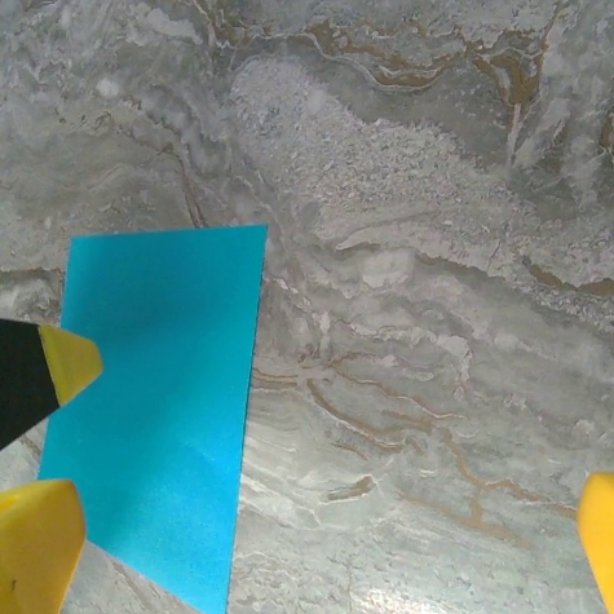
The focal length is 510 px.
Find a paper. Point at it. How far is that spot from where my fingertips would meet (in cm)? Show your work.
Where the fingertips would meet: at (331, 501), depth: about 9.3 cm
Paper: at (150, 442), depth: about 28.9 cm
Ahead = object depth - fingertip depth = 28.9 - 9.3 = 19.6 cm
Right of the fingertips: about -10.2 cm
Down from the fingertips: about 4.0 cm
Distance = sqrt(ahead^2 + right^2 + down^2) = sqrt(19.6^2 + (-10.2)^2 + 4.0^2) = 22.5 cm
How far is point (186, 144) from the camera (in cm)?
29.6
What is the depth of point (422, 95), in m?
0.206
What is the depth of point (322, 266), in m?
0.228
